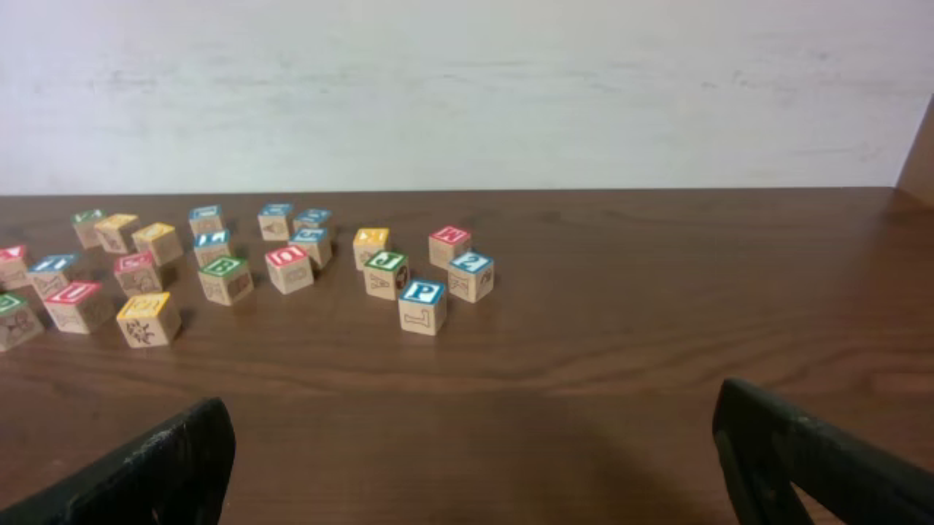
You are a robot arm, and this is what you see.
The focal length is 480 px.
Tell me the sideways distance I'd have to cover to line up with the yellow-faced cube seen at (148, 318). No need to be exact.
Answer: 24 centimetres to the left
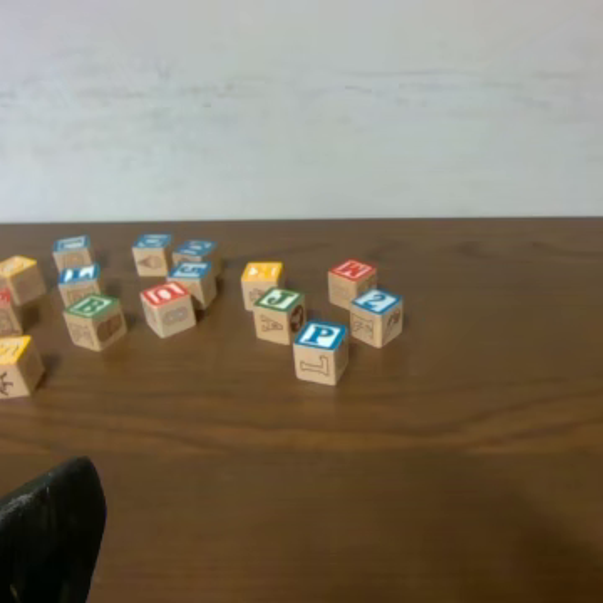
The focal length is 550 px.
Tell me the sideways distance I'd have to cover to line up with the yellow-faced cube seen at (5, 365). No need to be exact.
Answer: 24 centimetres to the left
